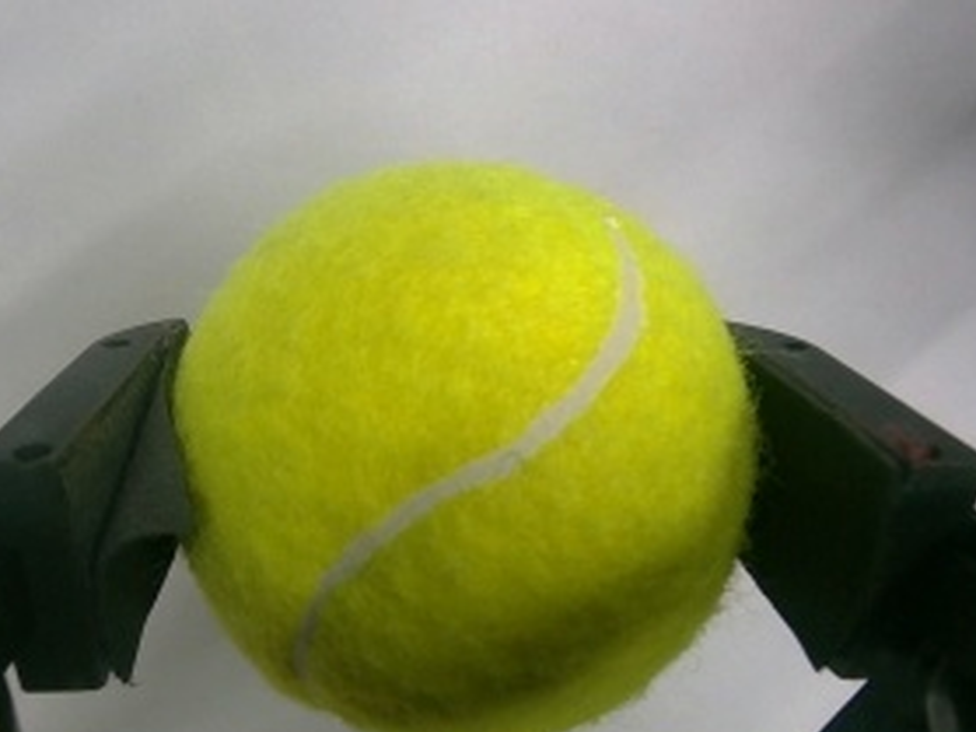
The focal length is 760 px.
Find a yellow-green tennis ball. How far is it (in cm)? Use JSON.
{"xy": [467, 411], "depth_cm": 5.7}
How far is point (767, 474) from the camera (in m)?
0.07
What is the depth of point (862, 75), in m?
0.18
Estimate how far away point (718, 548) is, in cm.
6.6
